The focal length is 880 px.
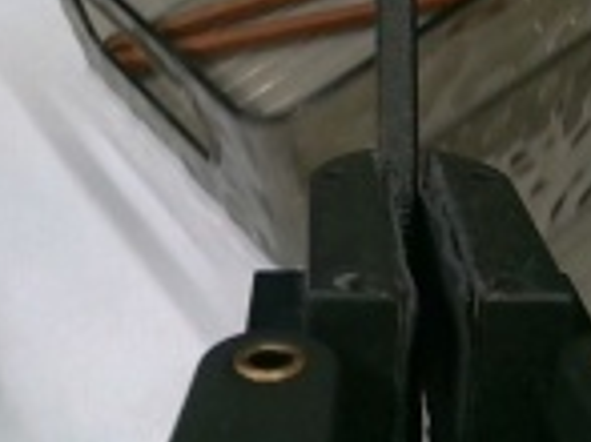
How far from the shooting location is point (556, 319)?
0.07 meters

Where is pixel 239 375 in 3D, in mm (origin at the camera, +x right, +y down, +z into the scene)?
(-4, 12, 68)

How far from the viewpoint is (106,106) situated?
0.33m

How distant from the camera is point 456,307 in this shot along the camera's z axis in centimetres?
7.7

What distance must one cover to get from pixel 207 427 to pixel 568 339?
3.1 cm

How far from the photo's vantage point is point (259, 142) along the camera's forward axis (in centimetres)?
20.9

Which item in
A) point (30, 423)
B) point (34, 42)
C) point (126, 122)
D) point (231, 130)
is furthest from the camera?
point (34, 42)

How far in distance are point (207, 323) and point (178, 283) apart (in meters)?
0.02

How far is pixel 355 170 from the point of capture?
9.5 centimetres

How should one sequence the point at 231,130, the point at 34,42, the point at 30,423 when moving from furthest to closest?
1. the point at 34,42
2. the point at 30,423
3. the point at 231,130

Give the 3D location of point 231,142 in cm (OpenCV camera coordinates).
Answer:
(-1.7, -2.1, 22.7)

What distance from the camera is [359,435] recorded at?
76 mm

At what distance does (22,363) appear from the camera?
268mm

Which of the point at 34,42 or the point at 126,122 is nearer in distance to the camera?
the point at 126,122

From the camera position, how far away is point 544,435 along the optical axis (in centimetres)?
7.4

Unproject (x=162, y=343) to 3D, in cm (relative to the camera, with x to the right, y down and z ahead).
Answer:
(-3.9, 3.6, 26.3)

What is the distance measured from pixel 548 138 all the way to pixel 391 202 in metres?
0.15

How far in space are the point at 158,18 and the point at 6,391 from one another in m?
0.16

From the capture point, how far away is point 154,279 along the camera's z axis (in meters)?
0.28

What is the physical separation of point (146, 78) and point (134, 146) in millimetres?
37

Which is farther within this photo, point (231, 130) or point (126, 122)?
point (126, 122)

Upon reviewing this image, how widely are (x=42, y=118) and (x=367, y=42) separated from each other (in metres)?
0.13

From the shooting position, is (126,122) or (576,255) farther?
(126,122)
